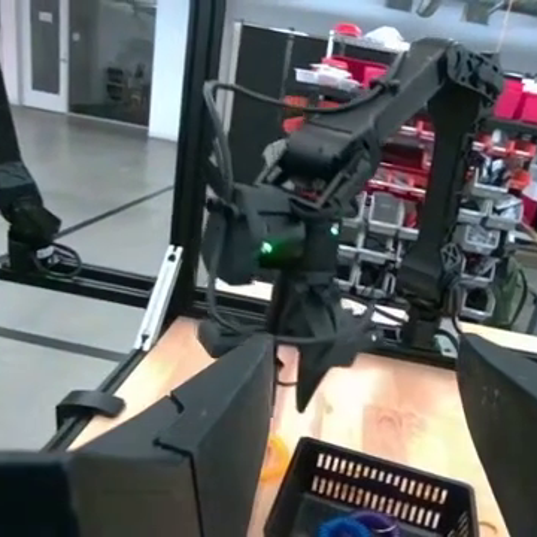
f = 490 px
Based on this wrist cam shot, is the black basket located at (x=375, y=492) left of where the TCP is now? Write 1 for yes and 0 for no.
0
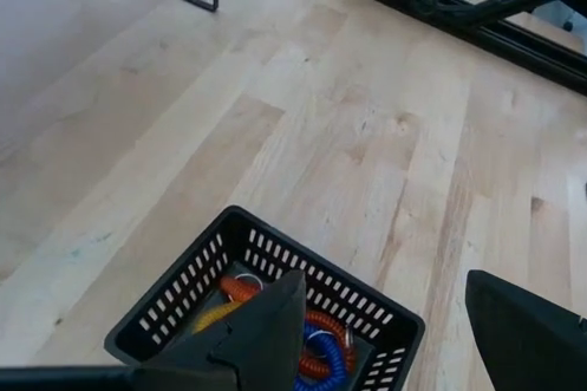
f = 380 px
Based on this wrist cam shot, is the coil-filled basket located at (x=181, y=319) left of where the TCP is now? Write 1 for yes and 0 for no.
1
